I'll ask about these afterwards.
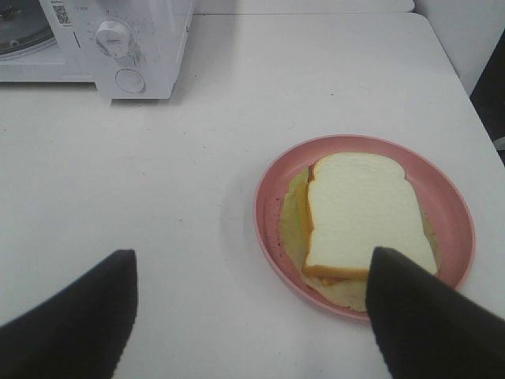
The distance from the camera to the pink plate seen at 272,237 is 395 millimeters.
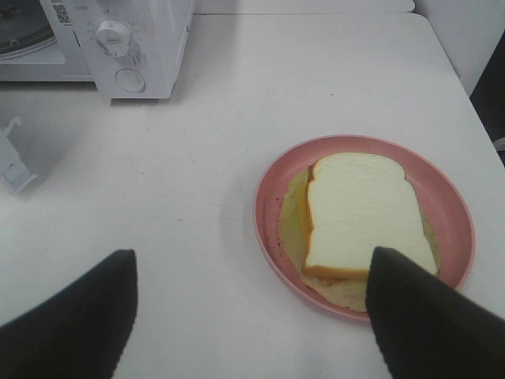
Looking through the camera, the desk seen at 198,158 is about 474 millimeters away.
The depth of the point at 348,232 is 345 millimeters.
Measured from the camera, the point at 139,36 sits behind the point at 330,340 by 117 millimeters.
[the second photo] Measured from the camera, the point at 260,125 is 512 millimeters away.
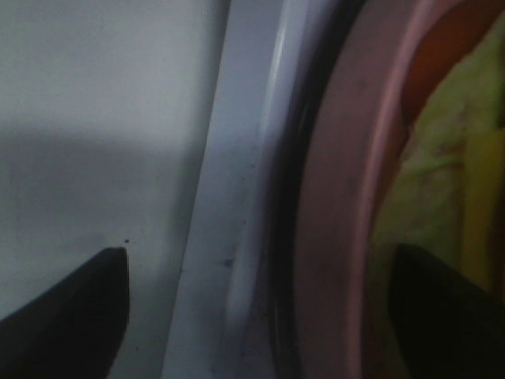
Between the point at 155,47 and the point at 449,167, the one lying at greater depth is the point at 155,47.
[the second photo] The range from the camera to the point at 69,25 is 444 millimeters.
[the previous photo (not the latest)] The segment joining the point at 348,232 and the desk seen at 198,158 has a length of 209 millimeters.
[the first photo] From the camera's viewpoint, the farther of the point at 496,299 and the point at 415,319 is the point at 496,299.
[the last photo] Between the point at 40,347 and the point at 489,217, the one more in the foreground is the point at 40,347.
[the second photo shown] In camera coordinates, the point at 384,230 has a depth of 347 millimeters.
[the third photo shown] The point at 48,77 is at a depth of 130 millimeters.
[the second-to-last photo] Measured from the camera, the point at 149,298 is 362 millimeters away.
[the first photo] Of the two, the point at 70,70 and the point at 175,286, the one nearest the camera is the point at 175,286.
